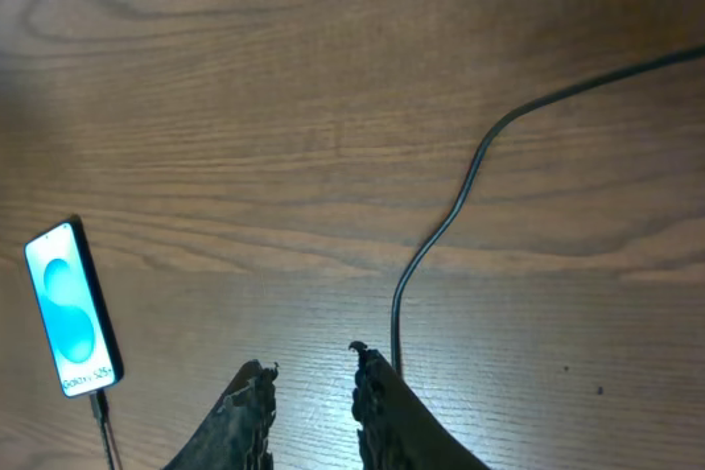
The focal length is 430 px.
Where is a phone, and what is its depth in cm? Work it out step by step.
Pixel: (57, 252)
Edge pixels: (50, 230), (96, 390)
Apparent size = √((96 − 50)² + (390 − 230)²) = 166 px
True size ≈ 15.6 cm
Depth = focal length × true size ÷ apparent size = 430 × 15.6 ÷ 166 = 40.4 cm
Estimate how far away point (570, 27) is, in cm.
25.2
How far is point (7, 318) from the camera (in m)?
0.448
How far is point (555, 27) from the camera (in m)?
0.255
